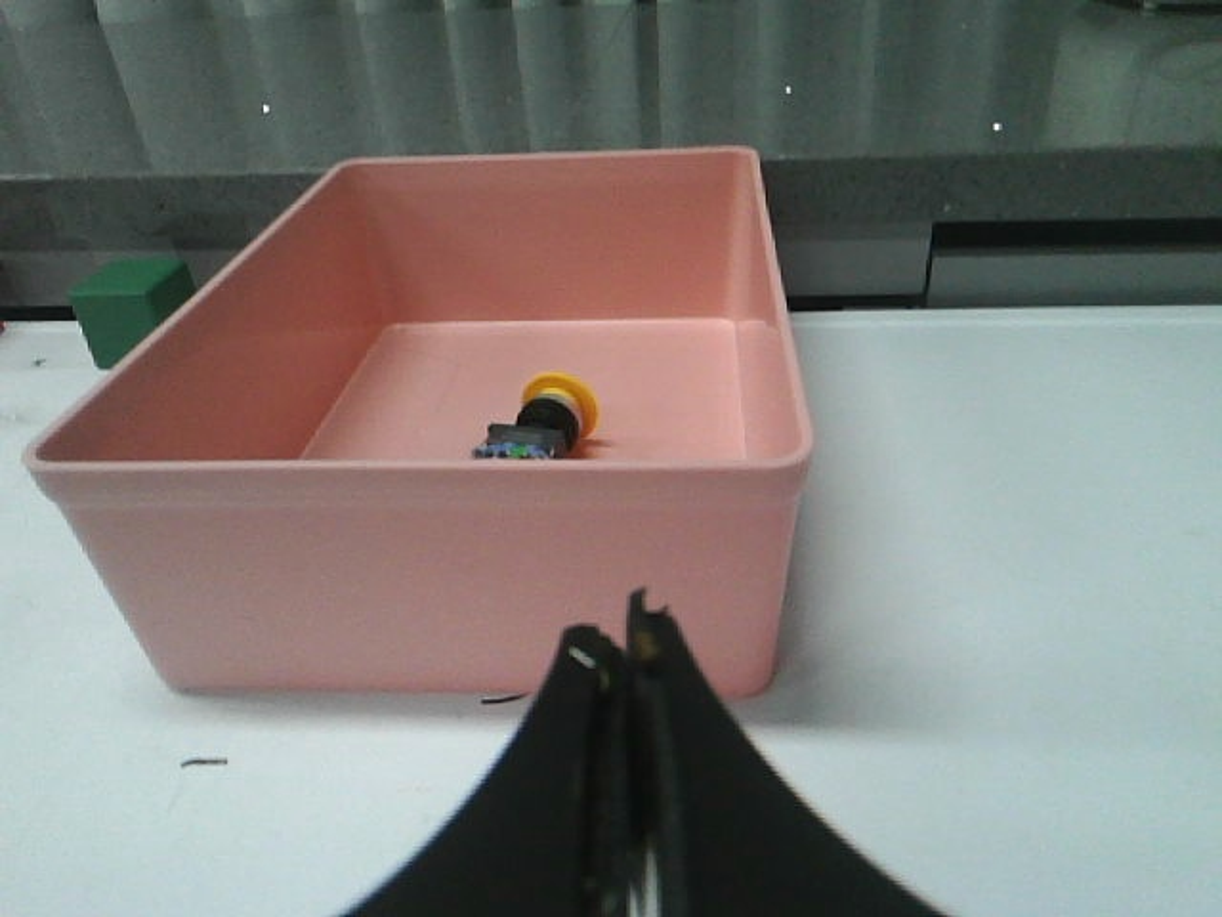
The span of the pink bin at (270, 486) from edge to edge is 9.3 in.
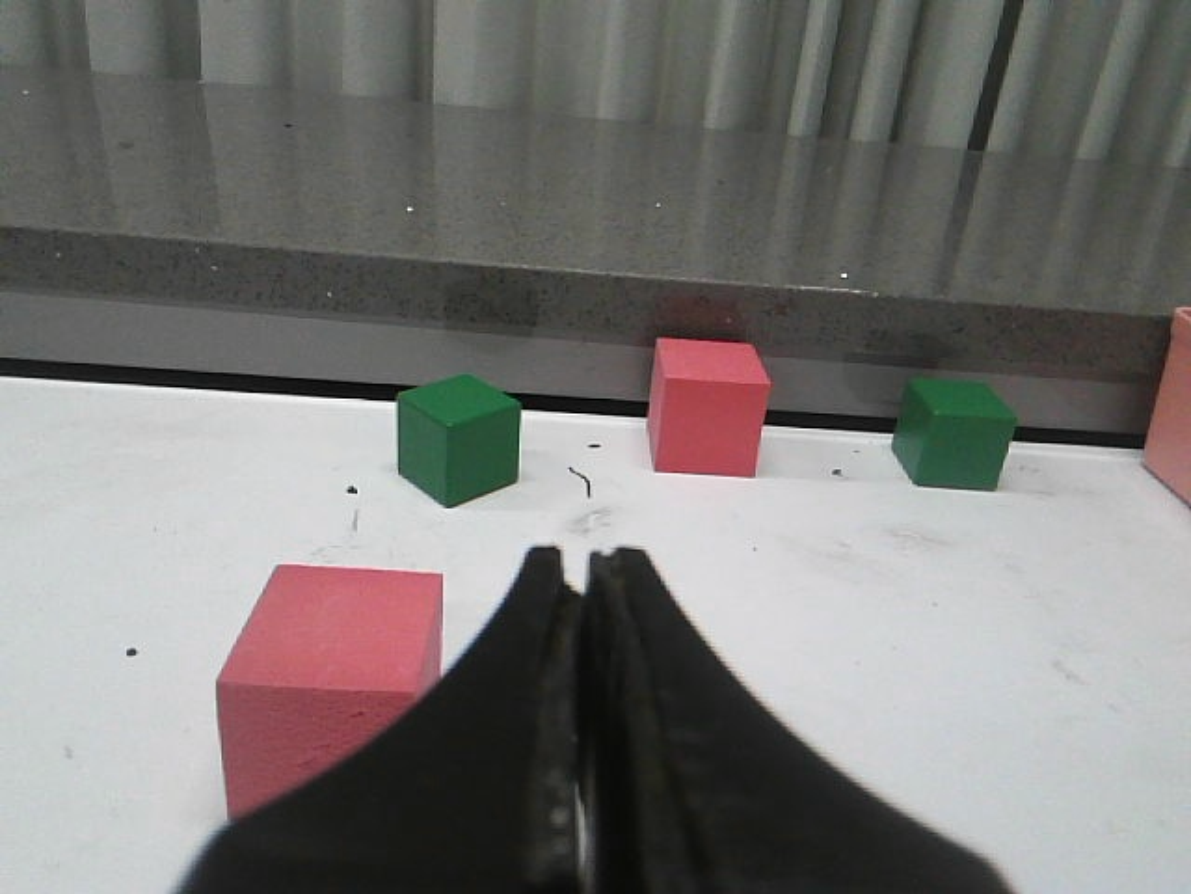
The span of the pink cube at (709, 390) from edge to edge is 2.5 in.
